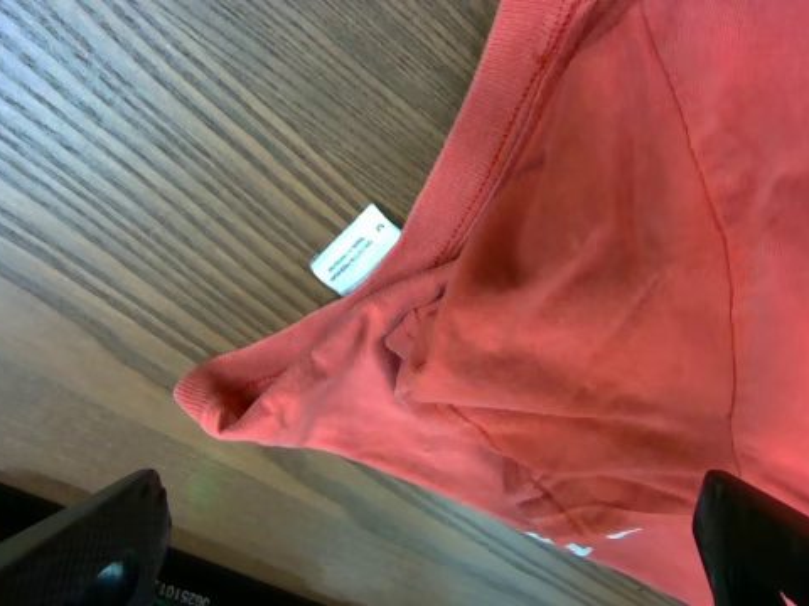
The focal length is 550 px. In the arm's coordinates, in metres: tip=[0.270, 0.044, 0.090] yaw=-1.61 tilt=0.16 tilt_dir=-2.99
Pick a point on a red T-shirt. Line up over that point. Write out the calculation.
Red T-shirt: pixel (661, 305)
Going straight down, the gripper lands at: (424, 232)
Error right in the image ≈ 0.085 m
Error up in the image ≈ -0.032 m
Image right, in the arm's axes = (cos(yaw), sin(yaw)) = (cos(-1.61), sin(-1.61)) = (-0.039, -0.999)
Image up, in the arm's axes = (-sin(yaw), cos(yaw)) = (0.999, -0.039)
Move = error right × image right + error up × image up = 0.085 × (-0.039, -0.999) + (-0.032) × (0.999, -0.039) = (-0.035, -0.084) m
New position = tip + move = (0.270, 0.044) + (-0.035, -0.084) = (0.235, -0.040) m
Distance to move = √((-0.035)² + (-0.084)²) = 0.091 m
Lined up to begin with (within 0.02 m)? 0.091 ≥ 0.02, so no
